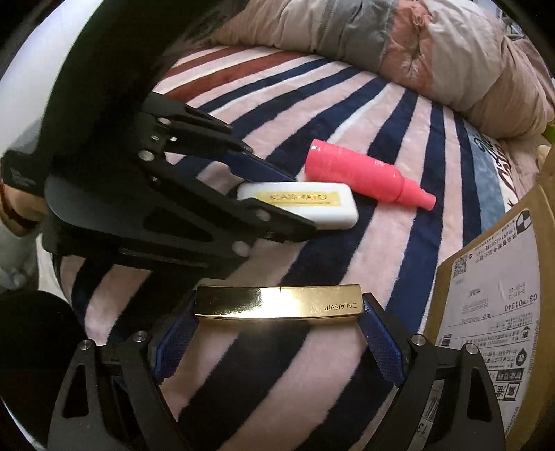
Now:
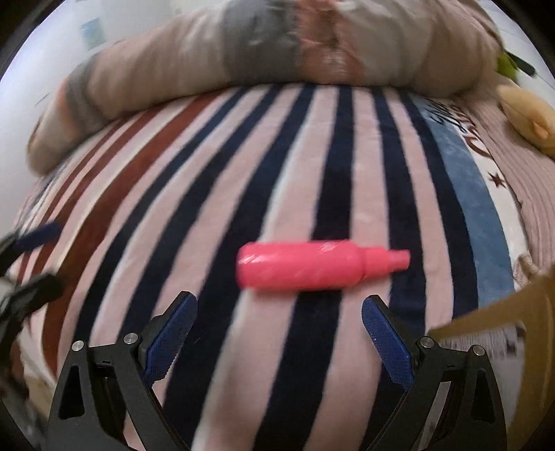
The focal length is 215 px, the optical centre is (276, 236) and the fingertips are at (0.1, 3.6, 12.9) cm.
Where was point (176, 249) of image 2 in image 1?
[250, 131]
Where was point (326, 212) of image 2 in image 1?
[374, 153]
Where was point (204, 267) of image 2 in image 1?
[272, 148]
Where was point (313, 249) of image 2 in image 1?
[368, 161]
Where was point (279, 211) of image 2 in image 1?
[341, 137]
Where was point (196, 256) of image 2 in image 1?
[267, 140]
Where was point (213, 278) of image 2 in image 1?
[278, 158]
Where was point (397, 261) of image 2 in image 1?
[425, 199]
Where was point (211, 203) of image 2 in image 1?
[288, 114]
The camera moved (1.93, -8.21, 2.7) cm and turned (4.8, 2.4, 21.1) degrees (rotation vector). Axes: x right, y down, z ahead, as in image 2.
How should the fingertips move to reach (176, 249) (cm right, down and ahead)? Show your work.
Match in image 1: (250, 131)
Lens distortion: too large to triangulate
Depth by eye ≈ 17.7 cm
Right of the camera ≈ -9.0 cm
Down from the camera ≈ 1.1 cm
Offset = (right, down, depth) − fingertips = (-9.0, 1.1, 17.7) − (0.1, 3.6, 12.9) = (-9.1, -2.5, 4.8) cm
Would closing now pinch that exact spot? no
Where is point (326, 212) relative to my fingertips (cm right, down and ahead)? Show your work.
Match in image 1: (374, 153)
Lens distortion: too large to triangulate
Depth by eye ≈ 17.8 cm
Right of the camera = (x − centre x) × depth ÷ focal length = (326 − 276) × 17.8 ÷ 215 = 4.1 cm
Down from the camera = (y − centre y) × depth ÷ focal length = (212 − 236) × 17.8 ÷ 215 = -2.0 cm
Offset = (right, down, depth) − fingertips = (4.1, -2.0, 17.8) − (0.1, 3.6, 12.9) = (4.0, -5.6, 4.9) cm
Would closing now pinch that exact spot? no
